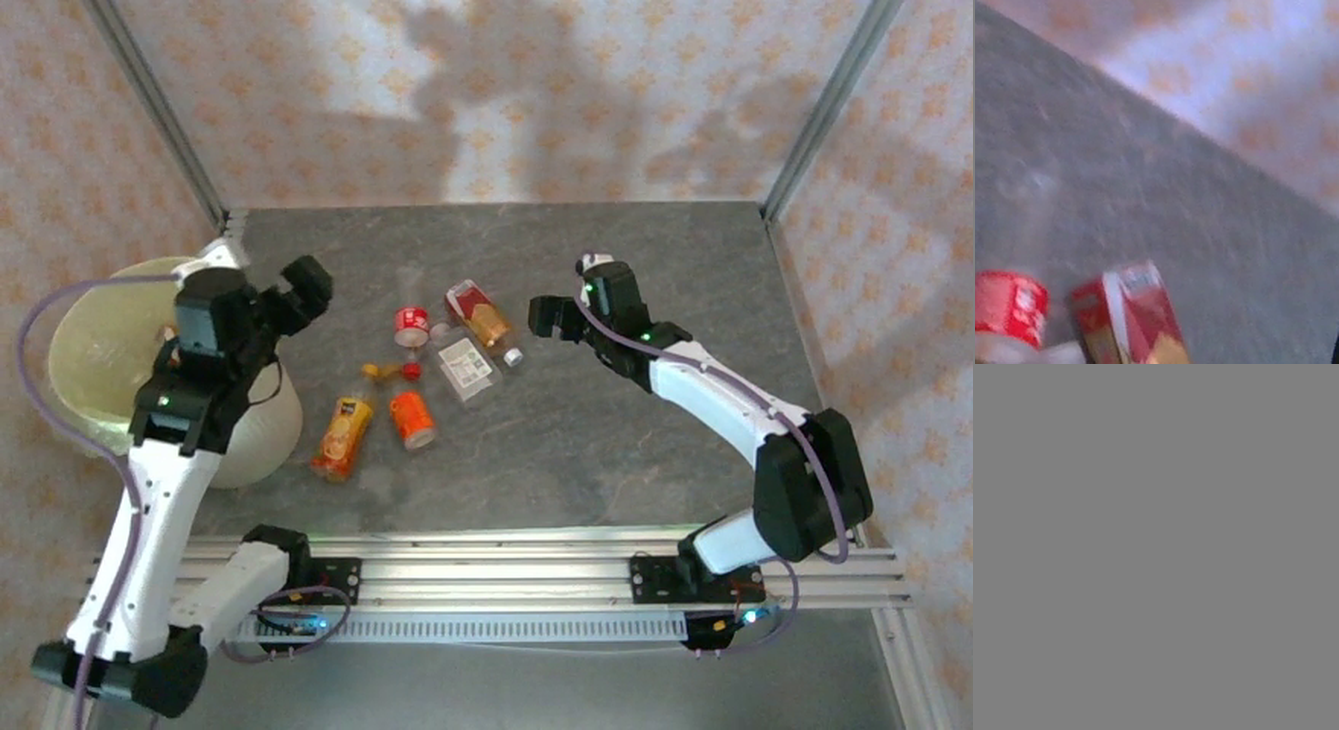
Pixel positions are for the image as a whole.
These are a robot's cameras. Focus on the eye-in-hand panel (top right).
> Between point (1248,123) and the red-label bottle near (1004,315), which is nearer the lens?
red-label bottle near (1004,315)
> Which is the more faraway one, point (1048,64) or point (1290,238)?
point (1290,238)
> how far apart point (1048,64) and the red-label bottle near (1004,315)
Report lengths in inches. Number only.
12.5
